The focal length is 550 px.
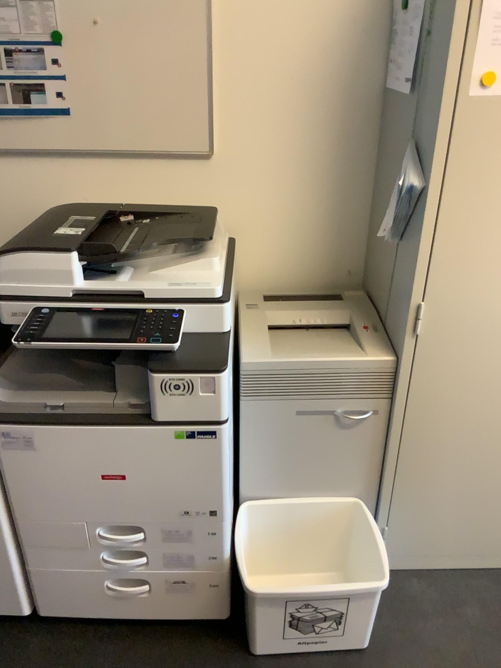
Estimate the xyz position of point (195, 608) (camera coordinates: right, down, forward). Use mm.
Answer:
(-160, 837, 1645)

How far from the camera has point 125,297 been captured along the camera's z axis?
54.8 inches

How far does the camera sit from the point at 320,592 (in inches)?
59.8

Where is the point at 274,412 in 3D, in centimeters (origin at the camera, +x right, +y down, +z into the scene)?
(7, 25, 160)

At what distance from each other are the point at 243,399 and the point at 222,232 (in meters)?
0.58

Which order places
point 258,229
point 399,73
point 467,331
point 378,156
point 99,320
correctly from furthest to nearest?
1. point 258,229
2. point 378,156
3. point 399,73
4. point 467,331
5. point 99,320

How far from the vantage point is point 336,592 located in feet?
4.96

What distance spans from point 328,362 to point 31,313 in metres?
0.79

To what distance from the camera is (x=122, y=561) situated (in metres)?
1.56

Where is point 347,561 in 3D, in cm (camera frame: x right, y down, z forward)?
(32, 78, 183)

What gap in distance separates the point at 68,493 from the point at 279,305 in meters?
0.83

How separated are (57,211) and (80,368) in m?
0.48

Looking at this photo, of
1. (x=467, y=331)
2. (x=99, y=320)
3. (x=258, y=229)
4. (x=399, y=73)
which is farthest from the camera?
(x=258, y=229)

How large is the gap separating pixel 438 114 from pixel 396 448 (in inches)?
36.9

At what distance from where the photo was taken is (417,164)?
4.39 feet

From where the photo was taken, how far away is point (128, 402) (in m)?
1.38

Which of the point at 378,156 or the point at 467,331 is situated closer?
the point at 467,331

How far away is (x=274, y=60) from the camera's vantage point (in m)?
1.61

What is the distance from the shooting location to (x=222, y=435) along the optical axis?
53.9 inches

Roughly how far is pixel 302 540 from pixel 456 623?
1.71 feet

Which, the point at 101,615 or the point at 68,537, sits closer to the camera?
the point at 68,537

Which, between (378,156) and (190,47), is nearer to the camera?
(190,47)

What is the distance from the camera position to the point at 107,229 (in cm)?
151
